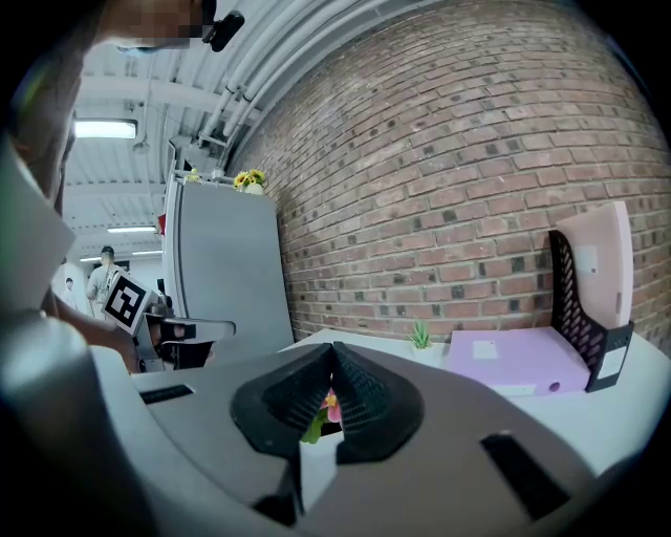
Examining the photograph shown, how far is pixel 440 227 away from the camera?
438 mm

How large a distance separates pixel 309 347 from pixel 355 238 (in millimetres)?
570

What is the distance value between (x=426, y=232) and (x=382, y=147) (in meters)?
0.376

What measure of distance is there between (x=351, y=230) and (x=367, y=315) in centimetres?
35.7

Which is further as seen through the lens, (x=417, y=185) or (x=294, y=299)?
(x=294, y=299)

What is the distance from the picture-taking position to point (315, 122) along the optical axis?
2.372 feet

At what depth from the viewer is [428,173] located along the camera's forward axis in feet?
1.436

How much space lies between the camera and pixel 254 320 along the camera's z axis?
695mm

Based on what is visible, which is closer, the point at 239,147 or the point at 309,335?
the point at 309,335

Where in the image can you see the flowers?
(328, 407)

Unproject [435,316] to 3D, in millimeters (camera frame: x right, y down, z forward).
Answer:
(333, 168, 465)

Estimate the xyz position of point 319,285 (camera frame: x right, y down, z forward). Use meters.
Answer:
(-0.083, 0.099, 0.787)

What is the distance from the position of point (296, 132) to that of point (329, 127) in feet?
1.029

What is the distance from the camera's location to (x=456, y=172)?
382 mm

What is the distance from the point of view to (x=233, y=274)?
0.646m

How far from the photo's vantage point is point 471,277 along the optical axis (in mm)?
392

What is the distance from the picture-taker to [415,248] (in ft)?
1.621

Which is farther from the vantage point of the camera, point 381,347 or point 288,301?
point 288,301
